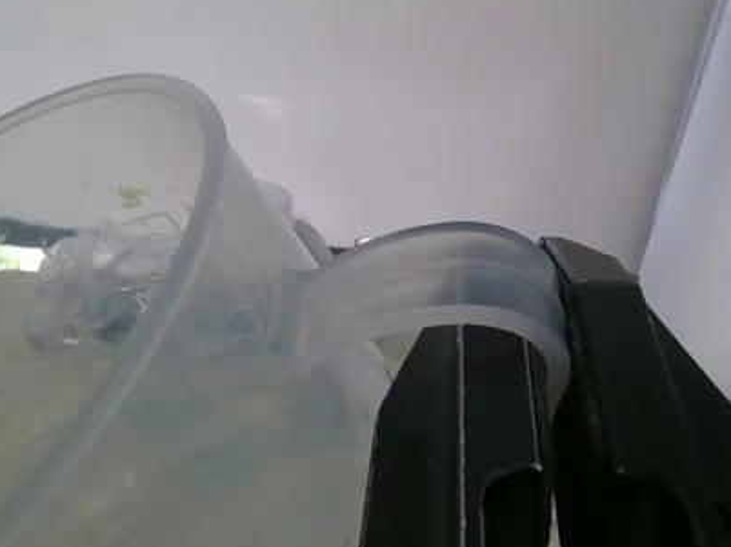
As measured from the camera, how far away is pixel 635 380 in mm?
67

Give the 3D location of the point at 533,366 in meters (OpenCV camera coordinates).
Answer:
(0.017, 0.009, 0.072)

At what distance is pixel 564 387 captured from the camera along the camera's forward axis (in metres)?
0.074

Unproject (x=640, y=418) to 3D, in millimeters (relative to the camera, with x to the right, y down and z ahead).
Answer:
(25, 13, 64)

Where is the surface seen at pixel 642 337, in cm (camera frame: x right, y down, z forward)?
(2.8, 0.6, 7.1)

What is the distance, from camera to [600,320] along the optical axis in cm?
7.3

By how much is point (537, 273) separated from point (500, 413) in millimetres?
20

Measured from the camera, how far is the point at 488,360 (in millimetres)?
72

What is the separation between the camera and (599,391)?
0.067 meters

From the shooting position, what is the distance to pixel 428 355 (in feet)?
0.242

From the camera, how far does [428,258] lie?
0.270 feet

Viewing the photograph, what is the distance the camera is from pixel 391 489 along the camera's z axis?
6.4 cm

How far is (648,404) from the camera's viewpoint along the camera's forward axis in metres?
0.065
